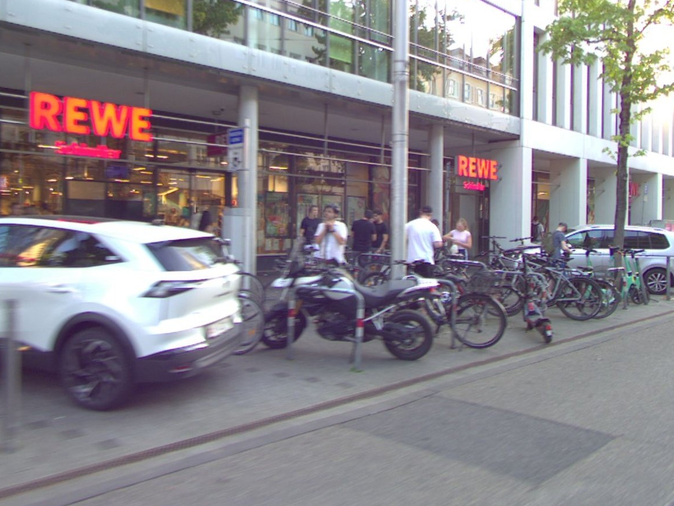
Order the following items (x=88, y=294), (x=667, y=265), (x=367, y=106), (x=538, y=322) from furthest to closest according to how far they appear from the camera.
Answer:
(x=667, y=265), (x=367, y=106), (x=538, y=322), (x=88, y=294)

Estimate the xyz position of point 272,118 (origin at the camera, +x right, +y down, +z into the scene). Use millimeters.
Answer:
(-1666, -3284, 14317)

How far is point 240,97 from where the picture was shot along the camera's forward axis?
11.1 metres

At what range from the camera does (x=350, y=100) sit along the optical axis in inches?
502

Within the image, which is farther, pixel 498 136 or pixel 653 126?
pixel 653 126

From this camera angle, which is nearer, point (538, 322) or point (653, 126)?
point (538, 322)

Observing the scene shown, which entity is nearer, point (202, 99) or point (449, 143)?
point (202, 99)

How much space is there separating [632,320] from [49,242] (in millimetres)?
9812

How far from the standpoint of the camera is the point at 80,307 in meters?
4.76

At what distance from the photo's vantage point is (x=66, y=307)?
4.79 meters

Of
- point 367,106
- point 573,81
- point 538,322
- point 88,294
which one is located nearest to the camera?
point 88,294

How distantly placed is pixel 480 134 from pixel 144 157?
33.9 feet

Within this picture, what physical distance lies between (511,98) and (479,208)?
10.8 meters

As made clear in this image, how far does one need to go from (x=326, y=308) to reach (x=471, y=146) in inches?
530

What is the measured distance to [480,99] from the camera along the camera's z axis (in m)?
18.5

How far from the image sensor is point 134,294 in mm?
4704

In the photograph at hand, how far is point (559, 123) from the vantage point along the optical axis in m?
19.7

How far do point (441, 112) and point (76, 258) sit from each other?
11.6 metres

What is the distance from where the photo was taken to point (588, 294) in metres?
10.7

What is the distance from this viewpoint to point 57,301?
4810 millimetres

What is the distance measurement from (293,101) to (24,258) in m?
8.47

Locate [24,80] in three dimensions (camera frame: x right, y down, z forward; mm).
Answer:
(-5904, -3124, 10148)

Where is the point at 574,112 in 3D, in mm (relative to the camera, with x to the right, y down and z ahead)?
(8238, -4781, 20961)
